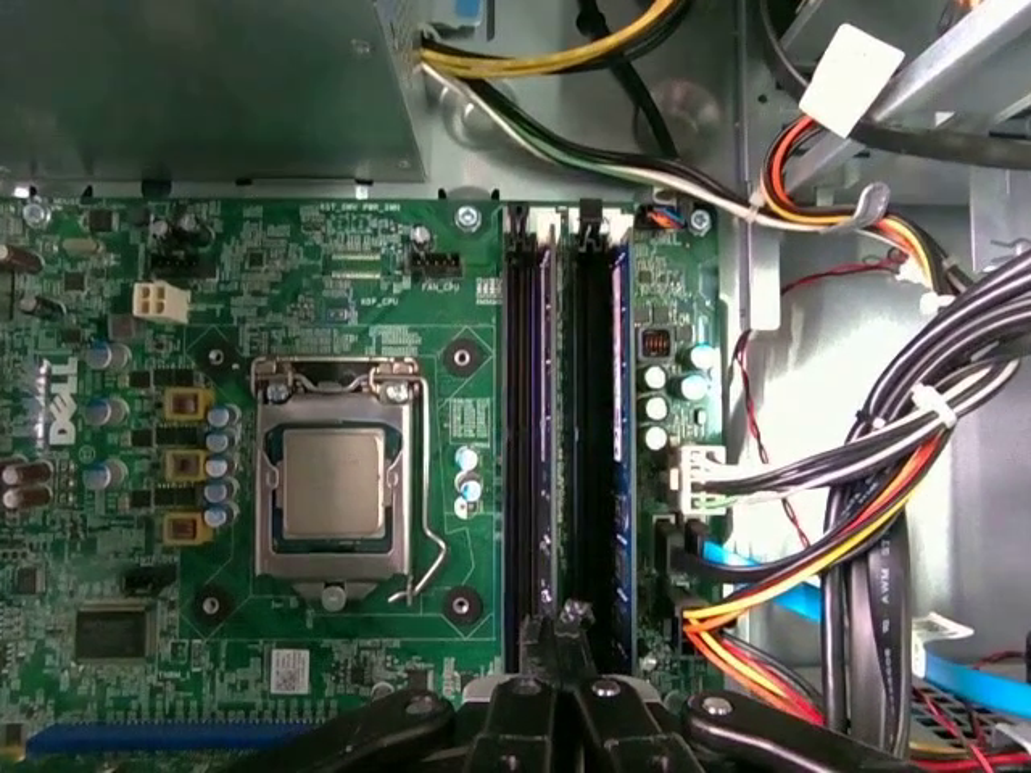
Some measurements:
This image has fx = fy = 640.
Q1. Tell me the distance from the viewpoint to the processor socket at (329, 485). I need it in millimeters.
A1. Roughly 189 mm

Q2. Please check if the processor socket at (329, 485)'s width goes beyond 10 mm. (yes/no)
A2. Yes

